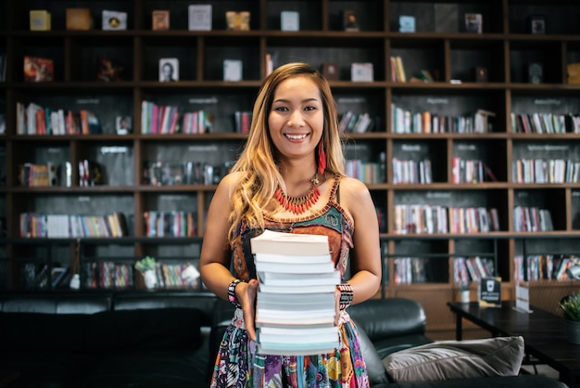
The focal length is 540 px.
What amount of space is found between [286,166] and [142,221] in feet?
12.0

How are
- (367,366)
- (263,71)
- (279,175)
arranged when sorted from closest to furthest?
(279,175)
(367,366)
(263,71)

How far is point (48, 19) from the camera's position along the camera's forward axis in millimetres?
4664

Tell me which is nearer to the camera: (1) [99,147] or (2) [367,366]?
(2) [367,366]

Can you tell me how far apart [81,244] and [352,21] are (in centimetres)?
298

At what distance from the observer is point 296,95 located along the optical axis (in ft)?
3.75

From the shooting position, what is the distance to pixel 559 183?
4.84m

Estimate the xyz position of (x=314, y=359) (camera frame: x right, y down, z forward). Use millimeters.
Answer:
(48, 321, 1046)

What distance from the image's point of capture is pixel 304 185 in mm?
1230

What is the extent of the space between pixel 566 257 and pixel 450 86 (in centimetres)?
193

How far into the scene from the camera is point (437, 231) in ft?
15.9

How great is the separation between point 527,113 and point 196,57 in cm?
316

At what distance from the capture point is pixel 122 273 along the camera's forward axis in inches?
182

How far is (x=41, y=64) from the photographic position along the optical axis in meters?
4.66

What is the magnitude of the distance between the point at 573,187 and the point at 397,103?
177 cm

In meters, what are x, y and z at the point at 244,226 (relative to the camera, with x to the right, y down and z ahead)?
(-0.10, 0.07, 1.14)

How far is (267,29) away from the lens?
4988 mm

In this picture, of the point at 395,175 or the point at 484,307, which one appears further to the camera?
the point at 395,175

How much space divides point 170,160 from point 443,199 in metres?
2.60

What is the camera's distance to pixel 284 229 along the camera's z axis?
1.13 meters

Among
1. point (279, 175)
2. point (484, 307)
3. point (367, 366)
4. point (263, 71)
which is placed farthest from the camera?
point (263, 71)

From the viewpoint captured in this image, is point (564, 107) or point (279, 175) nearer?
point (279, 175)

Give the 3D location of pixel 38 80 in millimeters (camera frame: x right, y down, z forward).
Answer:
(-2171, -980, 4648)
